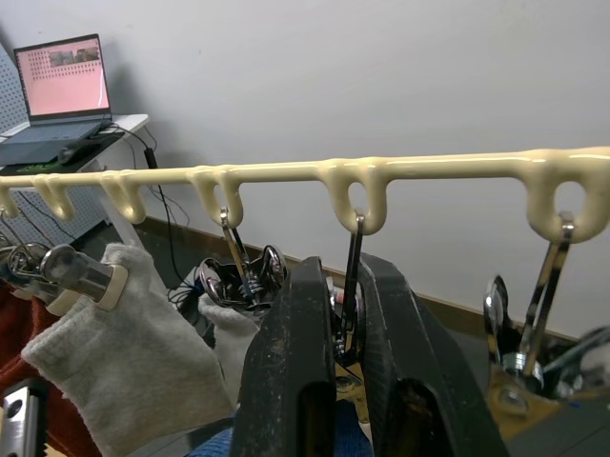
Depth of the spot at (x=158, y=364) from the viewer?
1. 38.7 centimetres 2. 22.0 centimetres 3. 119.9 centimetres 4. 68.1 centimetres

2

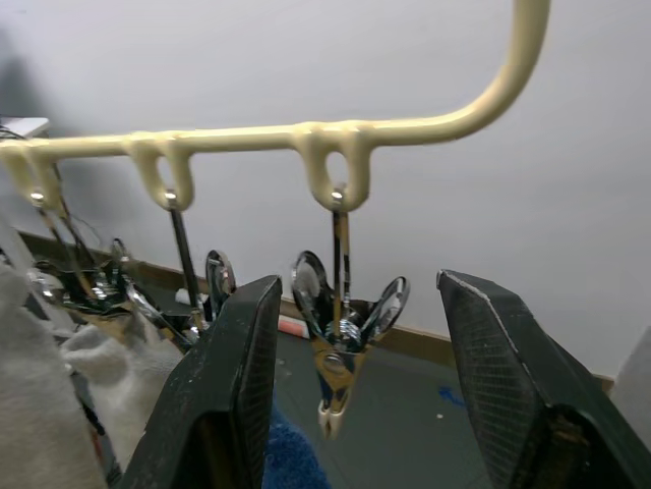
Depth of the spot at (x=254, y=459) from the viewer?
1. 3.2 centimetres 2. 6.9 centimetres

2

